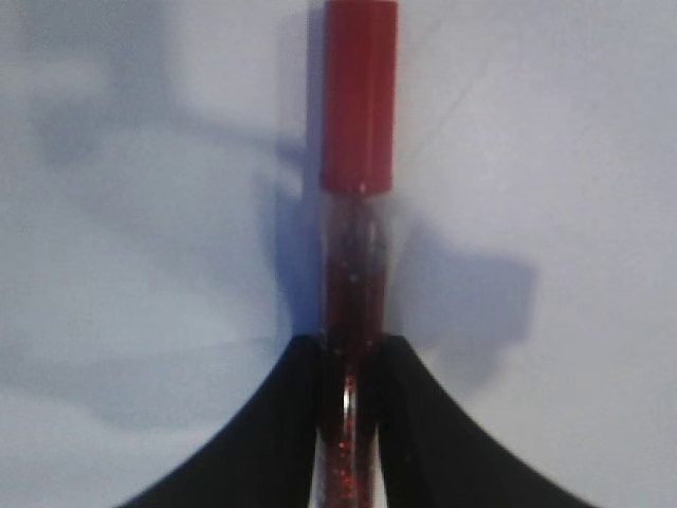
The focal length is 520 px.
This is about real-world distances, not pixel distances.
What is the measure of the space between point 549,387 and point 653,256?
39 millimetres

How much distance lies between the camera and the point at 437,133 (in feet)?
0.337

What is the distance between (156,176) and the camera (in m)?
0.103

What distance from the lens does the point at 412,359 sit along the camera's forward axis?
105 mm

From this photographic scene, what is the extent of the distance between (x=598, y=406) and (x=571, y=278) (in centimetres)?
3.8

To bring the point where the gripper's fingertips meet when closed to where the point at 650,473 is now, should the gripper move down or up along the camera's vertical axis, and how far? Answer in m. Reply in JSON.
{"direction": "down", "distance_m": 0.032}

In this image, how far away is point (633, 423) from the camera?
0.133m

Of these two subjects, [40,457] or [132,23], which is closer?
[132,23]

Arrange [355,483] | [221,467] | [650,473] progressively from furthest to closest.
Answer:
[650,473] → [355,483] → [221,467]

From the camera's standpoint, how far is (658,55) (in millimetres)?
99

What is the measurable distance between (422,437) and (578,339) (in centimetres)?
6.2

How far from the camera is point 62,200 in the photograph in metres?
0.104

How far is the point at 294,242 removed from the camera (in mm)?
110

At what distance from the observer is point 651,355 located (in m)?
0.126

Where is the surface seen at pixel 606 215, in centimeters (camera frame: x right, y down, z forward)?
(5.7, -0.5, 11.1)

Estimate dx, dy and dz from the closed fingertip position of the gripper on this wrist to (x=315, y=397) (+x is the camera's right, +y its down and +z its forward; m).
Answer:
(-0.007, 0.001, -0.015)

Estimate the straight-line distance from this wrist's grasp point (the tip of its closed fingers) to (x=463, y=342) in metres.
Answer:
0.028

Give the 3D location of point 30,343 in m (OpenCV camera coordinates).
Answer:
(-0.068, 0.023, 0.115)

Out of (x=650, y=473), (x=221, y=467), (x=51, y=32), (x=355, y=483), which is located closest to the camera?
(x=221, y=467)

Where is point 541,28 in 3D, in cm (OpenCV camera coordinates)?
(3.7, -3.8, 9.6)

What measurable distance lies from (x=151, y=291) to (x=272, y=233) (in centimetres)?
2.9

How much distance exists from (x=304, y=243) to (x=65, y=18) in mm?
59

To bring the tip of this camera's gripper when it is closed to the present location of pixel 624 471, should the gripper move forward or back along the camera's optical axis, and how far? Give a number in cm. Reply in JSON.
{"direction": "forward", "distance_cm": 1.9}

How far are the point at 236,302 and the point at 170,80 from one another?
0.047 m

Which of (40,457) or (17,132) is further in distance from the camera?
(40,457)

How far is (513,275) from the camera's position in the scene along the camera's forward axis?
11.6cm

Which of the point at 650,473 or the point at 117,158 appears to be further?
the point at 650,473
